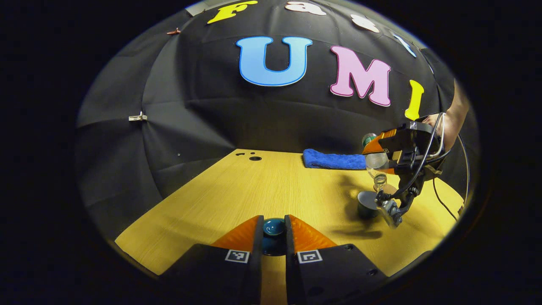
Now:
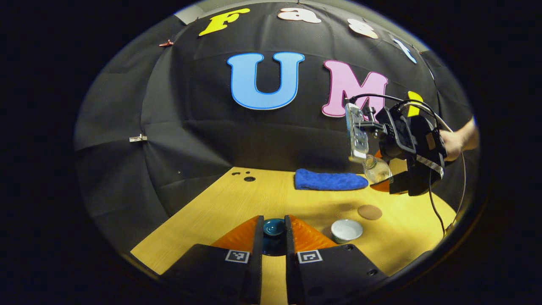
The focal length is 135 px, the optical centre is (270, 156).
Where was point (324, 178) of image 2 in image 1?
[333, 158]
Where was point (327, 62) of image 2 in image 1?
[333, 47]
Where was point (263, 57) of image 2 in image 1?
[272, 40]
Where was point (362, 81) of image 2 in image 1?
[367, 66]
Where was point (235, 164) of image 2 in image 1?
[239, 146]
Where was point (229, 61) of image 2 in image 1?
[239, 43]
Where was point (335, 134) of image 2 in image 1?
[344, 114]
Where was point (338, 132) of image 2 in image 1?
[346, 112]
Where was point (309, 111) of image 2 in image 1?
[318, 89]
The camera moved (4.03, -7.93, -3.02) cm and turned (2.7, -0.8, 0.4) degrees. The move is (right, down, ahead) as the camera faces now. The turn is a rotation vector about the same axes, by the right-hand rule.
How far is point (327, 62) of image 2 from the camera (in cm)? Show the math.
In image 1: (333, 47)
Lens distortion: too large to triangulate
Depth ~ 41.2 cm
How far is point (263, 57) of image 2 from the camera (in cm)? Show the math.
In image 1: (272, 40)
Lens distortion: too large to triangulate
Depth ~ 43.5 cm
